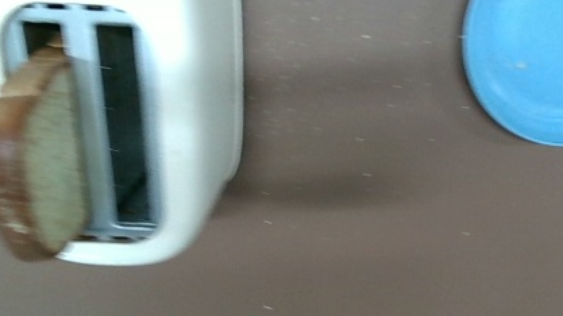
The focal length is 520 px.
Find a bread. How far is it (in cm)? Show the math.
Pixel: (29, 145)
Edges: (20, 68), (42, 259)
Size in the image = √((42 - 20)² + (259 - 68)²) = 192 px
Physical size ≈ 10.2 cm
Distance = focal length × physical size / size in the image = 520 × 10.2 / 192 = 27.6 cm
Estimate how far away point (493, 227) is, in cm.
52.4
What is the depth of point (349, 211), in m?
0.516
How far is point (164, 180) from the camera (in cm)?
32.5
